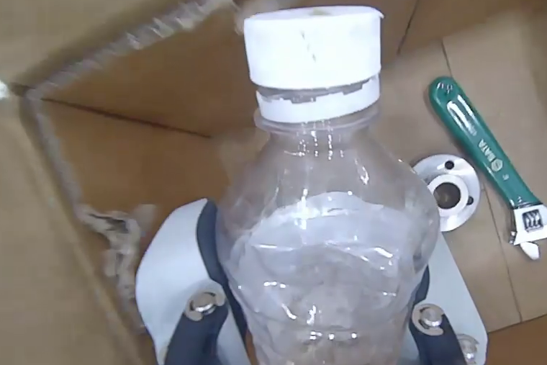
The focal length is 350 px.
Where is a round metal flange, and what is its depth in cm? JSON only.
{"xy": [449, 176], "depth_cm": 24.9}
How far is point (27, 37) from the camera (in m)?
0.105
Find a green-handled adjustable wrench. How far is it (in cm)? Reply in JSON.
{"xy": [535, 222], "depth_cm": 25.2}
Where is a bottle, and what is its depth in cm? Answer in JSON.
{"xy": [327, 230], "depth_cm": 9.0}
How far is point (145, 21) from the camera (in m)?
0.111
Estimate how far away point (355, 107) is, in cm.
8.6
